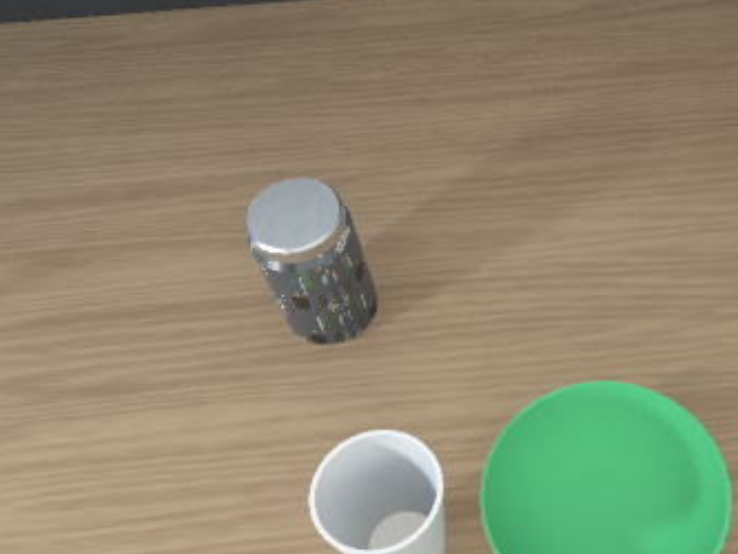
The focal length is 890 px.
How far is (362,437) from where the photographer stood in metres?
0.54

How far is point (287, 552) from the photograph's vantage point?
61.8cm

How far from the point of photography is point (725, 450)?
0.59 m

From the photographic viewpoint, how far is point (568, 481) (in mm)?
598

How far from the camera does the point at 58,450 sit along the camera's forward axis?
70.2 cm

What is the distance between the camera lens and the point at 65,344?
2.487 feet

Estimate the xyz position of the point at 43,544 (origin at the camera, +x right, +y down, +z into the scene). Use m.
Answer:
(-0.216, 0.184, 0.660)

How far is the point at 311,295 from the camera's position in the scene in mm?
650

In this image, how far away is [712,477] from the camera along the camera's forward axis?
0.54 m

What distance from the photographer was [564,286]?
69.8cm
